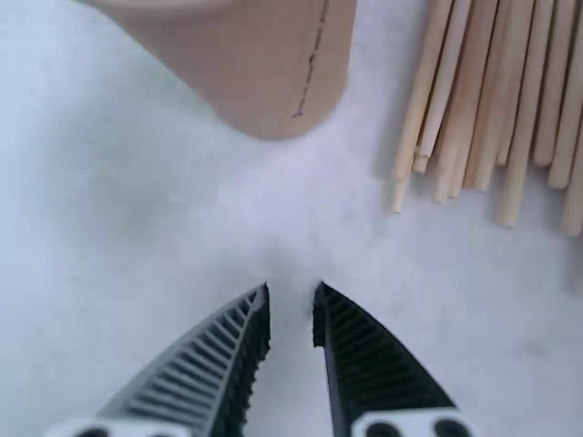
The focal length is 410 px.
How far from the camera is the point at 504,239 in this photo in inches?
5.47

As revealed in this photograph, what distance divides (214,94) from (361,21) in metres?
0.078

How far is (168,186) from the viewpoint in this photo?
0.164 m

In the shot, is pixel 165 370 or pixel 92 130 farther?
pixel 92 130

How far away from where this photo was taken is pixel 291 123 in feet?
0.469

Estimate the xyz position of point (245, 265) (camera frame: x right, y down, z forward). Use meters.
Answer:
(-0.017, 0.017, 0.153)

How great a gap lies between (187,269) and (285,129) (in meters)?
0.064

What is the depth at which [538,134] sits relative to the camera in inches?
5.37

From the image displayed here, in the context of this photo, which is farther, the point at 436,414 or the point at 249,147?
the point at 249,147

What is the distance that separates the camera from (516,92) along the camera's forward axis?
0.451 ft

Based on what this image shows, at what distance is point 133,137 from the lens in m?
0.170

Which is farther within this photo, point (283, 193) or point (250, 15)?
point (283, 193)

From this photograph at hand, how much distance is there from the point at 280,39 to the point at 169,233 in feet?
0.310

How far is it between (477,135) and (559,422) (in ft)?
0.311

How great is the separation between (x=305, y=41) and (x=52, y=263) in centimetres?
13.6

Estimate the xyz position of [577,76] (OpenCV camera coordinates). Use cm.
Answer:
(9.5, -4.7, 13.6)

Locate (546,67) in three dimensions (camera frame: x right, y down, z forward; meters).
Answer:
(0.087, -0.052, 0.141)

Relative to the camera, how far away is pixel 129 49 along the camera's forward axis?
0.581 feet

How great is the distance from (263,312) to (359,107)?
0.084 metres

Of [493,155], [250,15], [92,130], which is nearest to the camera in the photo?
[250,15]

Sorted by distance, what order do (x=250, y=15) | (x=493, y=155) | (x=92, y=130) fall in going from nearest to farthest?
1. (x=250, y=15)
2. (x=493, y=155)
3. (x=92, y=130)

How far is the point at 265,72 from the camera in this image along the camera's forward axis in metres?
0.103

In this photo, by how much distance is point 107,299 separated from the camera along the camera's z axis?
160mm
